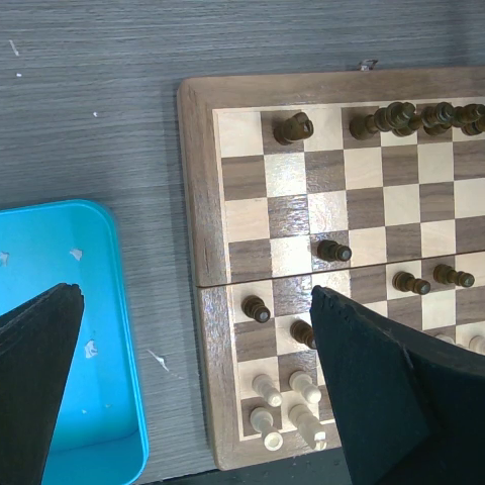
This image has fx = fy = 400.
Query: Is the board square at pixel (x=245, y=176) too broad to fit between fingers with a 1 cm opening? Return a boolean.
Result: True
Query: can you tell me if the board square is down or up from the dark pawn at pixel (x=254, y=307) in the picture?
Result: up
